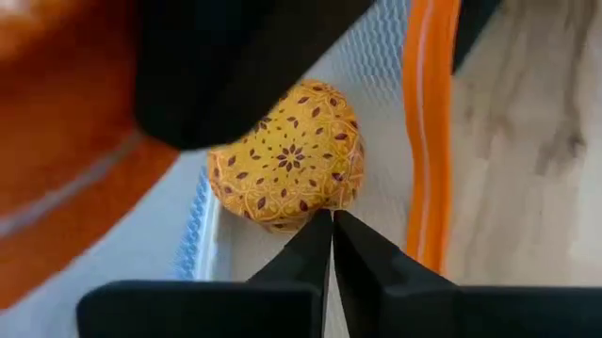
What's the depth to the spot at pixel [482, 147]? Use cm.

15.0 cm

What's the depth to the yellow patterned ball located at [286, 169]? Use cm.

10.7 cm

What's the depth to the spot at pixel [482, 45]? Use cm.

17.0 cm

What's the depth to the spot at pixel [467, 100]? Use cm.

16.1 cm

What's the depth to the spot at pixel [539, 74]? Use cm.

15.8 cm

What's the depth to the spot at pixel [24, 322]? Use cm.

15.8 cm

